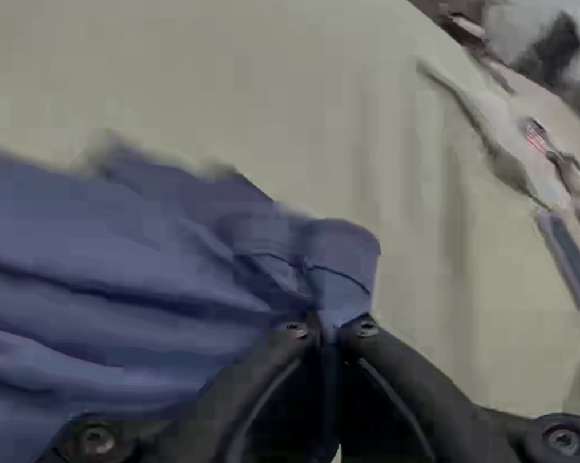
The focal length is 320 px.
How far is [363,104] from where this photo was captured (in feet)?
0.945

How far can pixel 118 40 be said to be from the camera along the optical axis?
205mm

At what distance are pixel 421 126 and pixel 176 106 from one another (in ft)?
0.807

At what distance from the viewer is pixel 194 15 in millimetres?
260

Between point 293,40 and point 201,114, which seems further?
point 293,40

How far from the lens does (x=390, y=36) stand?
433 millimetres

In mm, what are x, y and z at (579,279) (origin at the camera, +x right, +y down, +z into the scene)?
(352, 82, 297)

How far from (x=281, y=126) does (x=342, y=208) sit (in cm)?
7.7

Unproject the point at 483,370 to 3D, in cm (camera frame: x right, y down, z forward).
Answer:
(12.9, 10.4, 18.9)

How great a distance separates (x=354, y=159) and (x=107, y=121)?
17.9cm

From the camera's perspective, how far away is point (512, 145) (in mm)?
328

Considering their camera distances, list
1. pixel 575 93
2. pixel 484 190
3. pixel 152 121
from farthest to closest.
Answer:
1. pixel 575 93
2. pixel 484 190
3. pixel 152 121

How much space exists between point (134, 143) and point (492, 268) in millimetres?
286

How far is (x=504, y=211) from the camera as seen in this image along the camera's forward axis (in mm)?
299

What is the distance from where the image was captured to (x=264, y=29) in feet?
0.960

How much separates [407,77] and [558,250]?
296 mm

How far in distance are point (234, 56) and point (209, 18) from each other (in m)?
0.066

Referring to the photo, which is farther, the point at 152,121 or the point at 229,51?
the point at 229,51

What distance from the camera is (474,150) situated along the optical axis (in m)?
0.336

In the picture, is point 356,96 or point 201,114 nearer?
point 201,114

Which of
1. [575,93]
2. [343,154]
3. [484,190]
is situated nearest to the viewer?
[343,154]

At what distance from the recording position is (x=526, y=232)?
11.70 inches

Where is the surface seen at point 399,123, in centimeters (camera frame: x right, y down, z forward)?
(10.9, -10.6, 29.8)
